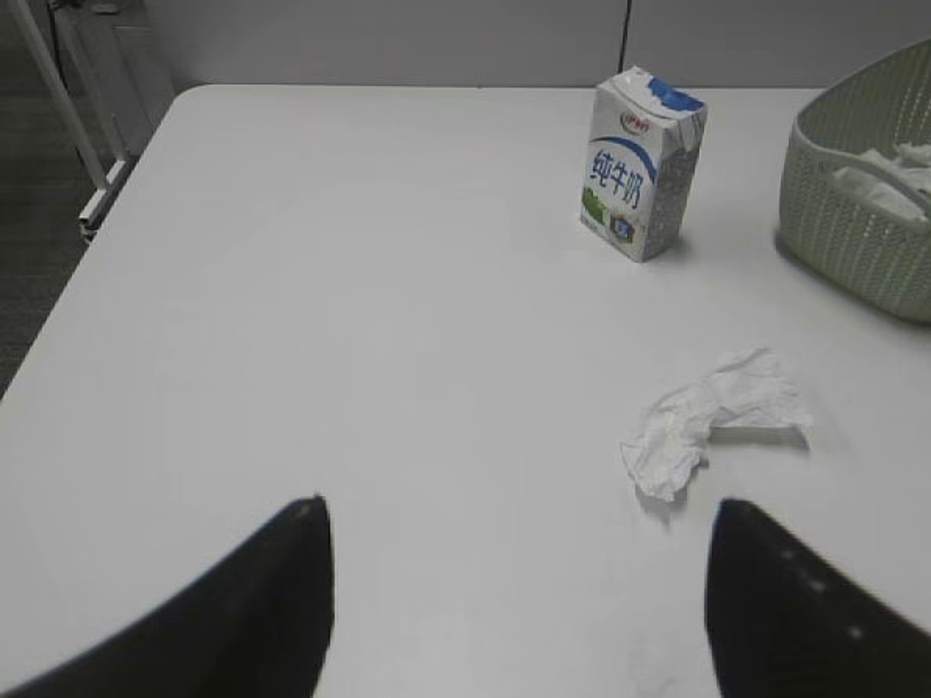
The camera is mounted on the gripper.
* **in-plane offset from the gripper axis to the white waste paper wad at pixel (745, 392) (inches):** 5.1 right / 3.9 down
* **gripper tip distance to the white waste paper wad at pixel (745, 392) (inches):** 13.4
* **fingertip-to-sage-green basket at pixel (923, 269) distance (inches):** 16.5
